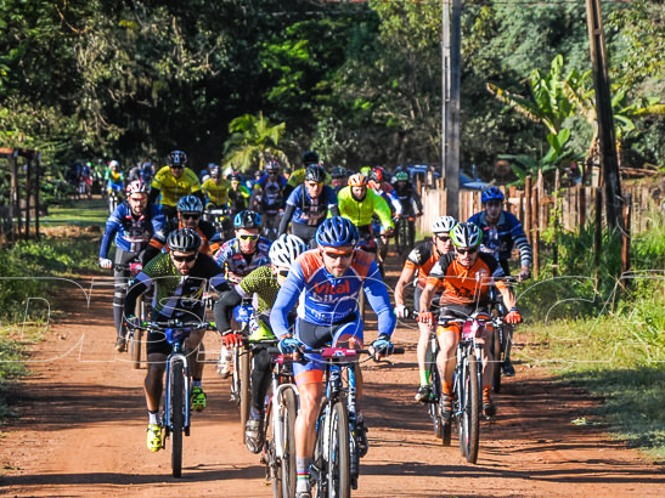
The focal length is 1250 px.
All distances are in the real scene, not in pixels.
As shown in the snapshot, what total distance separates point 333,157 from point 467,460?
4156 cm

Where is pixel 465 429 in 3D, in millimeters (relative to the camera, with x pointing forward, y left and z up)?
(10208, -1083, -1477)

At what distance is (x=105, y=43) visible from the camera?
1263 inches

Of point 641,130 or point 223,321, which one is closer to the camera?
point 223,321

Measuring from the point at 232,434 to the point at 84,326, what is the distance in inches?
300

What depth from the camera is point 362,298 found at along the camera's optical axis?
1645 centimetres

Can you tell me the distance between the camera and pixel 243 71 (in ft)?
169

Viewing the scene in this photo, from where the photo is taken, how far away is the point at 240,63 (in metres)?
51.0

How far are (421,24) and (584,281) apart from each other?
29.3 metres

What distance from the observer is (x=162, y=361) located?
32.3 ft

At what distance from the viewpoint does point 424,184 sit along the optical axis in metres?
46.8

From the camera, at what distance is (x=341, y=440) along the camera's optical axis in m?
7.32

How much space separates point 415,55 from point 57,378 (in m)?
35.4

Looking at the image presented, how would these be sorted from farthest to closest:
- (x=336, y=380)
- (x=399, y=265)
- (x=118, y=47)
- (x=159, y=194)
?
(x=118, y=47), (x=399, y=265), (x=159, y=194), (x=336, y=380)

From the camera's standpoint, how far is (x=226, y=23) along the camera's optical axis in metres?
24.5

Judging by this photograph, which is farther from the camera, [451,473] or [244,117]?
[244,117]

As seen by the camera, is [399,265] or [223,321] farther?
[399,265]

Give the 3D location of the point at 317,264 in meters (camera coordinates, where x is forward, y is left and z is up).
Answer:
(8.08, 0.10, -0.10)

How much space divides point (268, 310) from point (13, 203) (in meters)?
20.1

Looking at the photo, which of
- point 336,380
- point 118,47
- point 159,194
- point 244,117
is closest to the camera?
point 336,380

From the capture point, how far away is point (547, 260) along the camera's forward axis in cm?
2177

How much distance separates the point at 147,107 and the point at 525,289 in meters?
32.0

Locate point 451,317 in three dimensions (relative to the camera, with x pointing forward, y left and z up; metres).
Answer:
(10.57, -1.01, -0.58)
